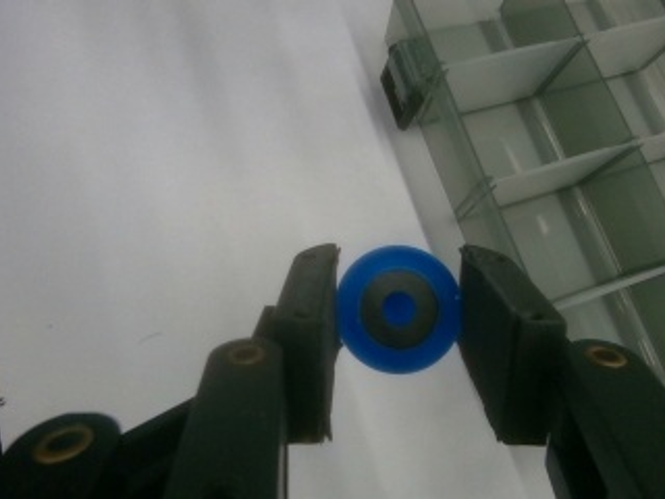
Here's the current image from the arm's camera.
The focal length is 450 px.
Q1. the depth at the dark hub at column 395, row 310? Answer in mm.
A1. 85 mm.

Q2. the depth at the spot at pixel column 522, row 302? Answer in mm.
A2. 71 mm.

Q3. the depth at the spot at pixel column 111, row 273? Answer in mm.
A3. 177 mm.

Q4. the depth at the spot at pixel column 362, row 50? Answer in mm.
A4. 210 mm.

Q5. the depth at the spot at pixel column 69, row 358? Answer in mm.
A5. 168 mm.

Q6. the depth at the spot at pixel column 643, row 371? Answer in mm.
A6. 61 mm.

